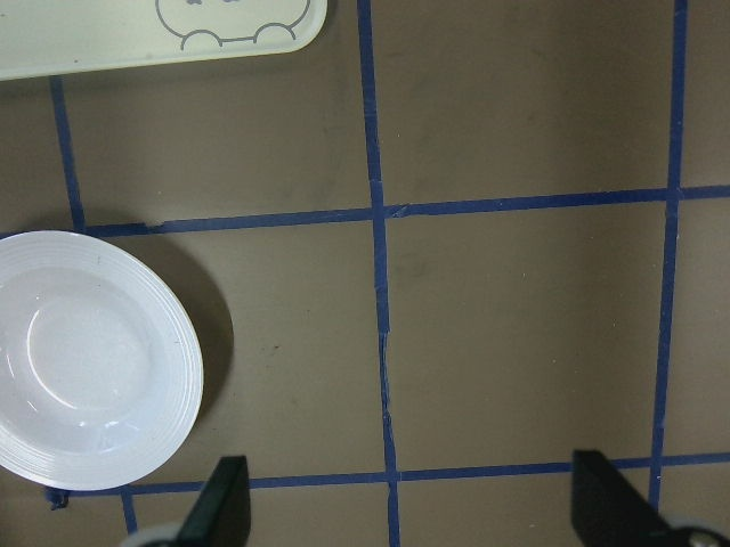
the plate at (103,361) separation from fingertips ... 15.1 inches.
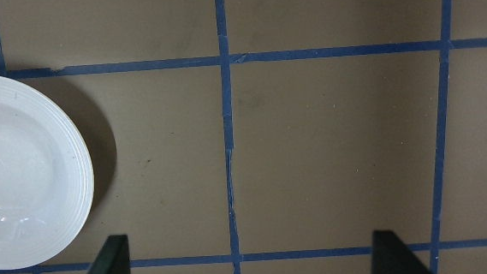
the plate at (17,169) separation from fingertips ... 15.2 inches.
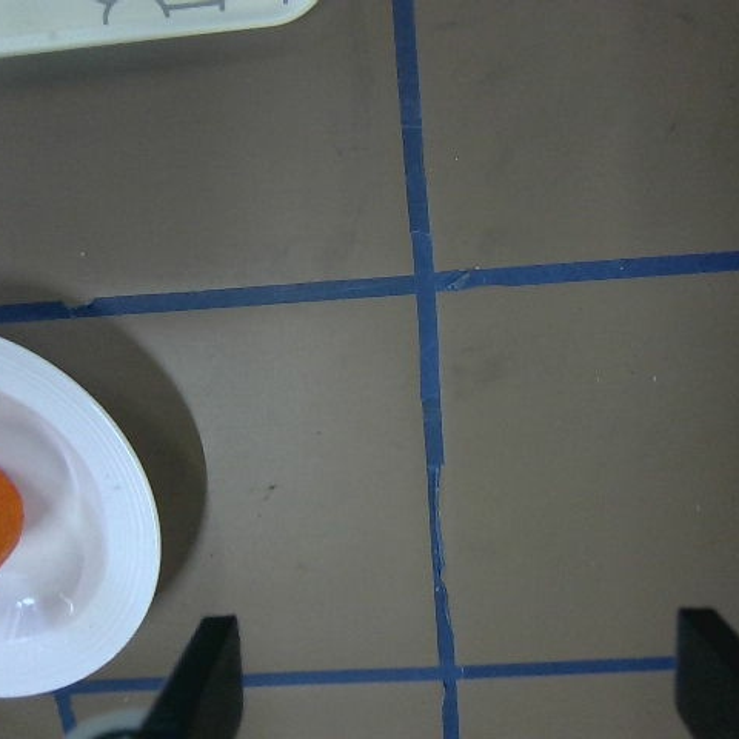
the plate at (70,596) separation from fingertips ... 13.1 inches.
